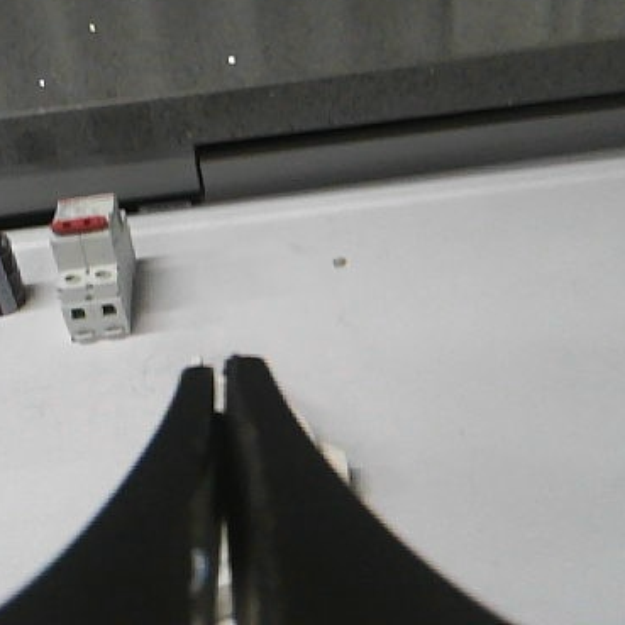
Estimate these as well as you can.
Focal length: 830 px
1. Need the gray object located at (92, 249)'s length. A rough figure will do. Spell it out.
eight centimetres
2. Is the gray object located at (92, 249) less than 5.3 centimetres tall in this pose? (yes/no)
no
